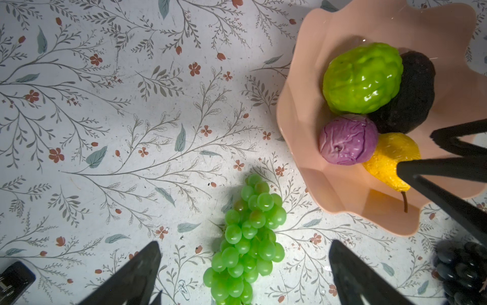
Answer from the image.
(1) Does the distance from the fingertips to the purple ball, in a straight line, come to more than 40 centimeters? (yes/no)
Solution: no
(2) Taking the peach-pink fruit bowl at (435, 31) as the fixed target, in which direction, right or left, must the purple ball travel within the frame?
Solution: right
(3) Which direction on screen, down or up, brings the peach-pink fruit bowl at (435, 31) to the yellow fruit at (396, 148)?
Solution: down
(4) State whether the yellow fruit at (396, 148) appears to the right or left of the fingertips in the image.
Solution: right
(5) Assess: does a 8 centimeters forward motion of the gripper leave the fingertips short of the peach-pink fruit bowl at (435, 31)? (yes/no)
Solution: yes
